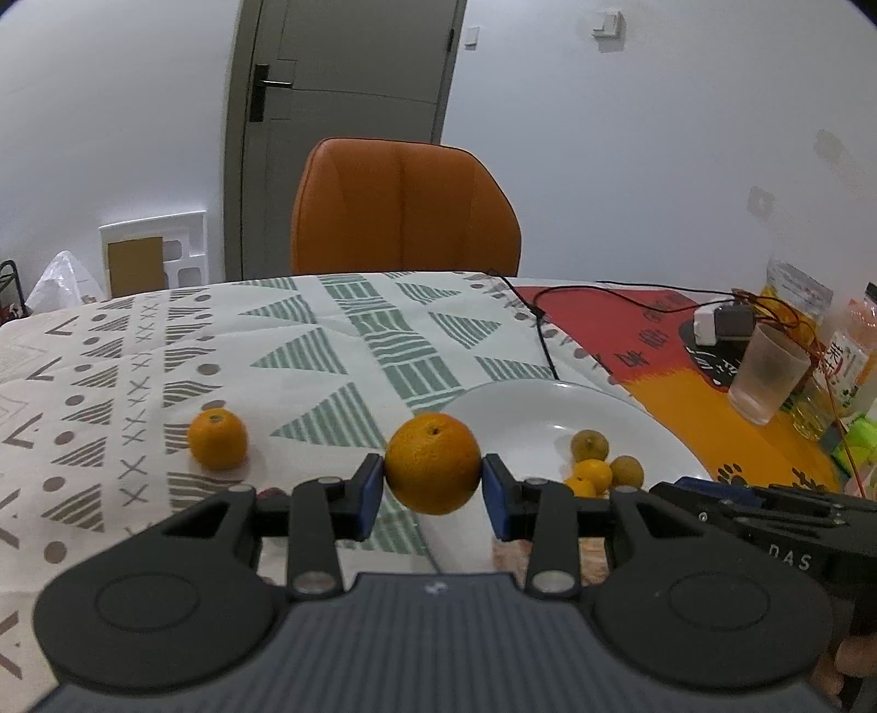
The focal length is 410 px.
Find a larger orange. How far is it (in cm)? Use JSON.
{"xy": [433, 456], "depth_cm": 13.0}
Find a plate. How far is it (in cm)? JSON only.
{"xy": [528, 422], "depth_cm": 27.8}
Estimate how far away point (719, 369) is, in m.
0.468
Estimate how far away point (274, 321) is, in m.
0.362
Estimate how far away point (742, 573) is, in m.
0.050
